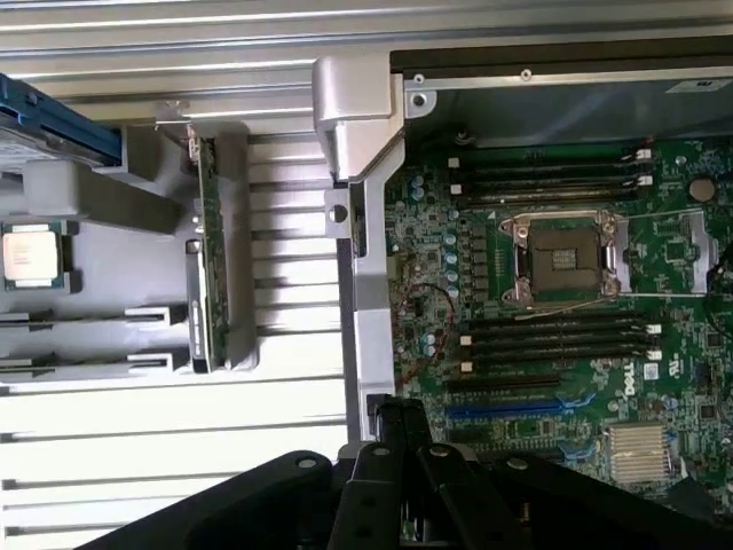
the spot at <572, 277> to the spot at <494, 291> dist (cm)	6.3
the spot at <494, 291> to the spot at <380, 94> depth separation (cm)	15.2
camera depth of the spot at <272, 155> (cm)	37.9
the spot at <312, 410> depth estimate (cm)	38.2
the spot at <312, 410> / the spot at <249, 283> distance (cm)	12.0
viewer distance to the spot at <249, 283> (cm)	37.6
